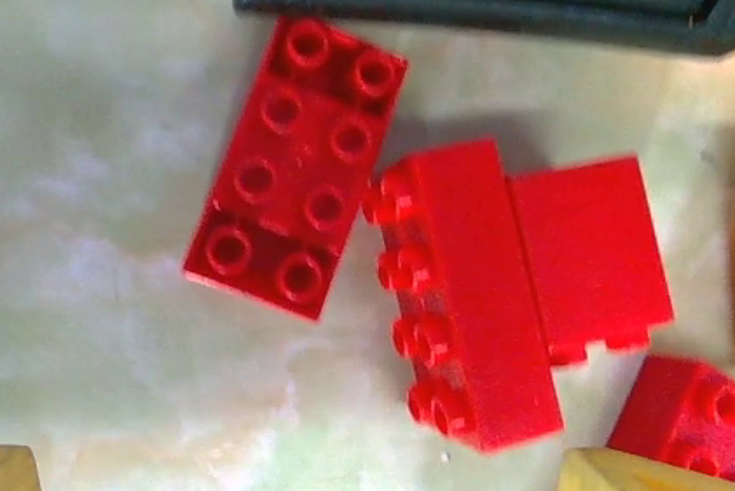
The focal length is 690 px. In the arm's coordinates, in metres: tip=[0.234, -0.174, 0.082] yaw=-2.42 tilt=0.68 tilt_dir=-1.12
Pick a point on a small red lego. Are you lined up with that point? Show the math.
Small red lego: pixel (690, 418)
Going straight down, the gripper lands at: (236, 390)
Gap right in the image ≈ 0.106 m
Gap up in the image ≈ -0.005 m
Image right, in the arm's axes = (cos(yaw), sin(yaw)) = (cos(-2.42), sin(-2.42)) = (-0.751, -0.661)
Image up, in the arm's axes = (-sin(yaw), cos(yaw)) = (0.661, -0.751)
Move = gap right · image right + gap up · image up = 0.106 · (-0.751, -0.661) + (-0.005) · (0.661, -0.751) = (-0.083, -0.066) m
Target = tip + move = (0.234, -0.174) + (-0.083, -0.066) = (0.151, -0.240) m
Length of the move = √((-0.083)² + (-0.066)²) = 0.106 m
Lined up (within 0.02 m)? 0.106 ≥ 0.02, so no
